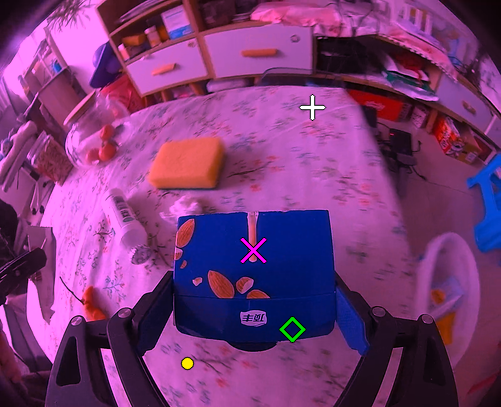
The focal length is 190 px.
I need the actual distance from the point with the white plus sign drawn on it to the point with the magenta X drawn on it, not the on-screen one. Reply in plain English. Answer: I get 26.0 cm.
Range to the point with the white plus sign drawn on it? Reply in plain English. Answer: Roughly 25.0 cm from the viewpoint.
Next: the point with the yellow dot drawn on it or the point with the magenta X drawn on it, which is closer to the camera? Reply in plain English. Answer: The point with the magenta X drawn on it is nearer the lens.
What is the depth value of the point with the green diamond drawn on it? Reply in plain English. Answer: Roughly 8.5 cm from the viewpoint.
